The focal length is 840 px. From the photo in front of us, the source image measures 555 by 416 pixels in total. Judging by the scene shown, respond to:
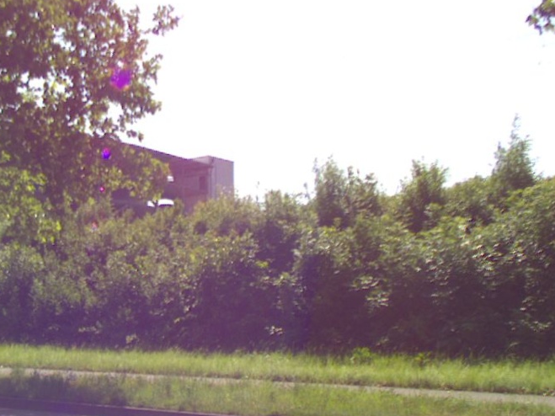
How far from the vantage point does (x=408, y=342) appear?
23.6 metres

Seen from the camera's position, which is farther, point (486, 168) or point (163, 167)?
point (486, 168)

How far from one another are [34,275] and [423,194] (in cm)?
1457

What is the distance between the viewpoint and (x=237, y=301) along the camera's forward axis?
2602cm

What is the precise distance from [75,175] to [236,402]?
9.37 meters

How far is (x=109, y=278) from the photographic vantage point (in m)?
32.0

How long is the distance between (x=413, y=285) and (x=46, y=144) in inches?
457

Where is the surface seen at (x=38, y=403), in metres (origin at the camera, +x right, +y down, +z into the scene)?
(-3.69, 2.95, 12.56)

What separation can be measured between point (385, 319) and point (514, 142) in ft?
30.2

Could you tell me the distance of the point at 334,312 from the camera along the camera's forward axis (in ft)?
82.4

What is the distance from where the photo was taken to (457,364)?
1971 cm

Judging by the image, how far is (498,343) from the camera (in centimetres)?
2206

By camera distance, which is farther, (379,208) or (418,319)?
(379,208)

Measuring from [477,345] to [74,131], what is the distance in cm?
1136

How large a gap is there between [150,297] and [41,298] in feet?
14.8

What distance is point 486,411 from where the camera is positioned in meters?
12.0

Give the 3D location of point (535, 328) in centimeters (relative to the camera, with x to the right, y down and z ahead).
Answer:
(577, 279, 2130)

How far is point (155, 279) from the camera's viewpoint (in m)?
28.7

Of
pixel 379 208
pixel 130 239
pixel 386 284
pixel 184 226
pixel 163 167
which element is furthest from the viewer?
pixel 184 226

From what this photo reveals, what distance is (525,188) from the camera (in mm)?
28655

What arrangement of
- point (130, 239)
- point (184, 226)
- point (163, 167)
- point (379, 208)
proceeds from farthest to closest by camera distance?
point (184, 226)
point (130, 239)
point (379, 208)
point (163, 167)

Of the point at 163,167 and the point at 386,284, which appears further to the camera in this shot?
the point at 386,284

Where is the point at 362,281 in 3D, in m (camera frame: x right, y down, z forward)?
(2.29, 2.05, 25.00)
